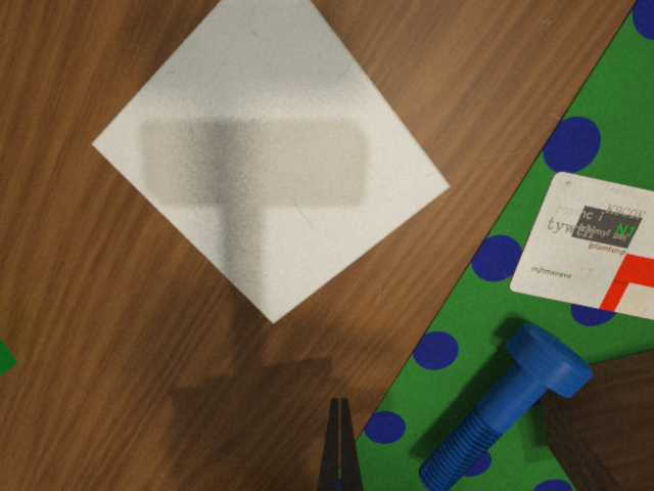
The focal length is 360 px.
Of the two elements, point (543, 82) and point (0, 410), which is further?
point (0, 410)

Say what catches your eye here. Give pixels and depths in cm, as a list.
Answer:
- card (592,247): 15.4 cm
- bolt (506,403): 15.6 cm
- box (271,150): 11.9 cm

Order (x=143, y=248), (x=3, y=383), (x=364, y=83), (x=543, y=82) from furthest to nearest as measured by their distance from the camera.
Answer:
1. (x=3, y=383)
2. (x=143, y=248)
3. (x=543, y=82)
4. (x=364, y=83)

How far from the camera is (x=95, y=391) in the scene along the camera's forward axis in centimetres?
18.8

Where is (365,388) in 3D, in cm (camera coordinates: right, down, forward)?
(2.0, 7.3, 18.3)

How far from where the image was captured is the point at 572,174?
144 millimetres

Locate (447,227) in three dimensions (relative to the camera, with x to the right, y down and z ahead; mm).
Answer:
(52, -8, 155)

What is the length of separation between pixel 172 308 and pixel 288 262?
7.6 cm

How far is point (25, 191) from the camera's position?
6.11 inches

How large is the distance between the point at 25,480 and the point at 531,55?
1.102 feet

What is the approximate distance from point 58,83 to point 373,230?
0.135 meters

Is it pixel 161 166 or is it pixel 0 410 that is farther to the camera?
pixel 0 410

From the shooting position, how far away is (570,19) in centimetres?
12.9

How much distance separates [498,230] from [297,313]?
3.80 inches

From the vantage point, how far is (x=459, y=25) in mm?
131

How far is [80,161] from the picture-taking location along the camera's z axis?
5.92 inches

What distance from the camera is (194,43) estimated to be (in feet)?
0.358

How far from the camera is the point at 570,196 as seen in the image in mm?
147
